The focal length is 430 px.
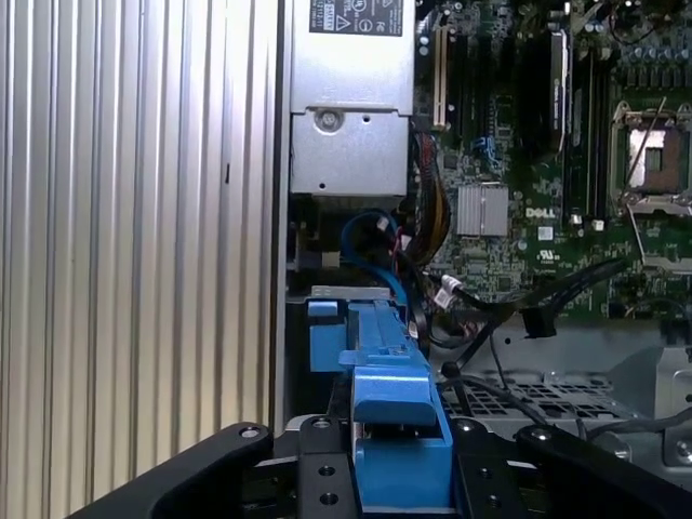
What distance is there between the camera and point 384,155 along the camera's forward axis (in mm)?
228

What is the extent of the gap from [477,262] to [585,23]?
0.224 meters

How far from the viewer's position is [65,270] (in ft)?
1.283

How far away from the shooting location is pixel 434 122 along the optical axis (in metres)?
0.356

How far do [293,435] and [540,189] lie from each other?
338 mm

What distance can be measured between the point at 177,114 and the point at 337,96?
0.232m

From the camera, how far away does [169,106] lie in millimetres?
393

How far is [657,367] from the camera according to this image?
0.298 m

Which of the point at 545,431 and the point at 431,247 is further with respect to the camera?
the point at 431,247

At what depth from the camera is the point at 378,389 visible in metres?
0.109

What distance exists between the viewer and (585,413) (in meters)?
0.313

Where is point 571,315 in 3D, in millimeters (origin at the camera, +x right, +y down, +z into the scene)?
(201, 46, 380)

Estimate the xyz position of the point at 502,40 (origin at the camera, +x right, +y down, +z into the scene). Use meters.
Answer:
(0.135, -0.194, 0.367)

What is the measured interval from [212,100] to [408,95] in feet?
0.782

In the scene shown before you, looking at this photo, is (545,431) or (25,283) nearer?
(545,431)

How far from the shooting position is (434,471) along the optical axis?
99mm

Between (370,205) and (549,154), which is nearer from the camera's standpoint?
(370,205)

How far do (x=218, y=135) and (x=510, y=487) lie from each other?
0.383 meters

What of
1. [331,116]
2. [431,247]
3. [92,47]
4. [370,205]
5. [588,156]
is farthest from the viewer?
[92,47]

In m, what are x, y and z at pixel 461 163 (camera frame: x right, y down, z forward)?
(0.100, -0.088, 0.372)

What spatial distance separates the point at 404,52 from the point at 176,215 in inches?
10.30

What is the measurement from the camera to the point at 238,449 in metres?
0.098

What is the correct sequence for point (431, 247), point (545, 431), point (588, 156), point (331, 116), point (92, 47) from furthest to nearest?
point (92, 47)
point (588, 156)
point (431, 247)
point (331, 116)
point (545, 431)
